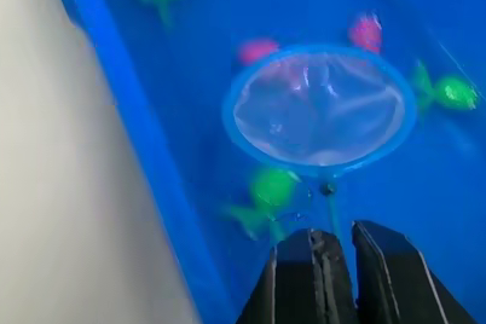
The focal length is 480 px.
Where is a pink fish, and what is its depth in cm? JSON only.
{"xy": [365, 29], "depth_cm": 26.6}
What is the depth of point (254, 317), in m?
0.068
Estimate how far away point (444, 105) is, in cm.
25.5
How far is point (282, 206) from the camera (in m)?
0.201
